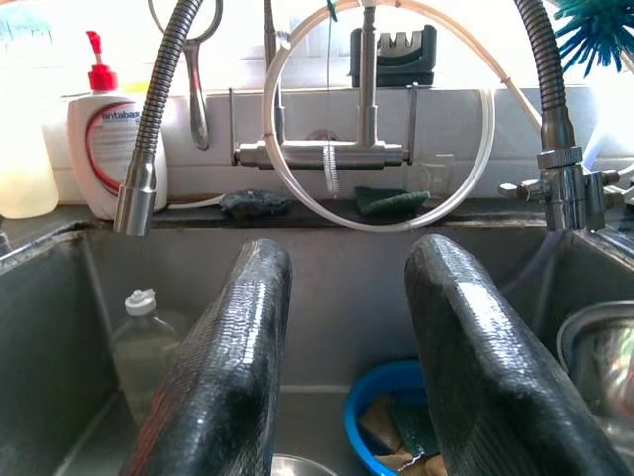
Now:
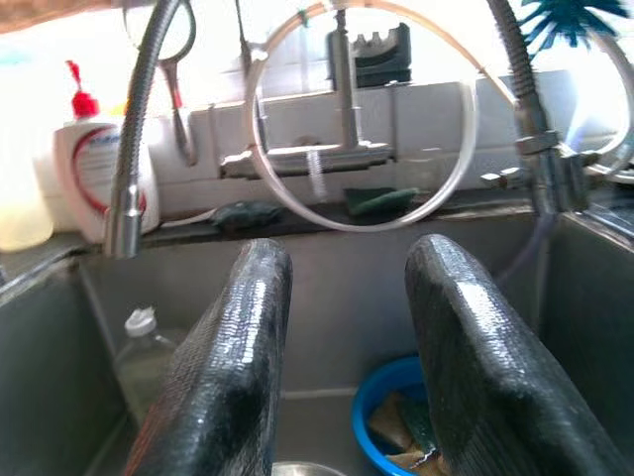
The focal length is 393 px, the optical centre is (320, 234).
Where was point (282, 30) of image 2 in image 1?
[310, 21]
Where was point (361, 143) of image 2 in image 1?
[377, 142]
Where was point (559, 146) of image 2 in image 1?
[581, 162]
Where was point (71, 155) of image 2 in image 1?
[85, 128]
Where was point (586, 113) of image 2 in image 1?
[605, 133]
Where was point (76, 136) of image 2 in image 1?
[92, 109]
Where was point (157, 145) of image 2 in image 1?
[170, 125]
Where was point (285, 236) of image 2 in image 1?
[292, 229]
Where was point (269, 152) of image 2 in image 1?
[285, 143]
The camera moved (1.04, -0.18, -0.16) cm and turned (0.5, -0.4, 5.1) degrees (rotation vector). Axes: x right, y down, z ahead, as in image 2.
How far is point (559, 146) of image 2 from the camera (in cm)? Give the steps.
Match in image 1: (581, 162)
Lens distortion: small
Corrected for the turn = (581, 162) rotated by (-0.5, 0.4, -5.1) degrees = (577, 142)
Shift in x = 577 - 559 = 18 px
Pixels from centre = 577 - 320 = 257 px
Depth = (focal length × move right - pixels from centre × move ahead) / shift = (393 × 1.04 - 257 × (-0.16)) / 18 = (408.72 - (-41.12)) / 18 = 449.84 / 18 = 25.0 cm
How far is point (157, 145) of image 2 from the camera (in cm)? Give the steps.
Match in image 1: (170, 125)
Lens distortion: small
Corrected for the turn = (170, 125) rotated by (-0.5, 0.4, -5.1) degrees = (165, 143)
Shift in x = 165 - 157 = 8 px, too small to triangulate
Depth ≈ 45.2 cm
